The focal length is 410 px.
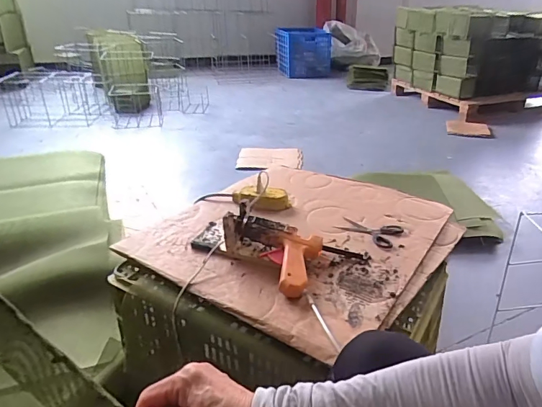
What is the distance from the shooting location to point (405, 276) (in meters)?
0.737

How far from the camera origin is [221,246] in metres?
0.834

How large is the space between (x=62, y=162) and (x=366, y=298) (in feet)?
5.473

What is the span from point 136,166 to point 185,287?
132.6cm

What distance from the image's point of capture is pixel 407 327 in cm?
68.7

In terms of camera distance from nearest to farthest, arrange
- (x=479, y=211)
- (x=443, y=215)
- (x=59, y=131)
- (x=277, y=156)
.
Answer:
1. (x=443, y=215)
2. (x=479, y=211)
3. (x=277, y=156)
4. (x=59, y=131)

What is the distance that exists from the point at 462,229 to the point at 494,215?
0.792 m

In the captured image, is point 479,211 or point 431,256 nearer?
point 431,256

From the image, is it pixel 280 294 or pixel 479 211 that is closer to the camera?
pixel 280 294

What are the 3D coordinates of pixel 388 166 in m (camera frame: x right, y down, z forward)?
(0.621, -0.196, 2.072)

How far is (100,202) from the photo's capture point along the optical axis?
5.800 ft

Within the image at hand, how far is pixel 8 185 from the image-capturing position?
1.797 m

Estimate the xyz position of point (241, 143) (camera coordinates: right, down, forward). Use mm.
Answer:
(-149, -342, 2371)

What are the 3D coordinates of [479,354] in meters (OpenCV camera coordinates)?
(0.183, 0.132, 0.343)

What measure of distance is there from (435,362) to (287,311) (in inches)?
13.78

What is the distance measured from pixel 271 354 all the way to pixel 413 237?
39.2cm

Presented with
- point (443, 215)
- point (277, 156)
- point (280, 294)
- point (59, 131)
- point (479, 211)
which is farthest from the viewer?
point (59, 131)

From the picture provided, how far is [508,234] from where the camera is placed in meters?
1.412

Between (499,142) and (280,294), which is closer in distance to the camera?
(280,294)

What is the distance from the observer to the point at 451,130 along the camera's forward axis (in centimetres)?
243.4

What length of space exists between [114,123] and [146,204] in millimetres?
1103

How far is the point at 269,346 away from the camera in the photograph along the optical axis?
2.178ft

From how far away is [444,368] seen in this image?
1.121ft
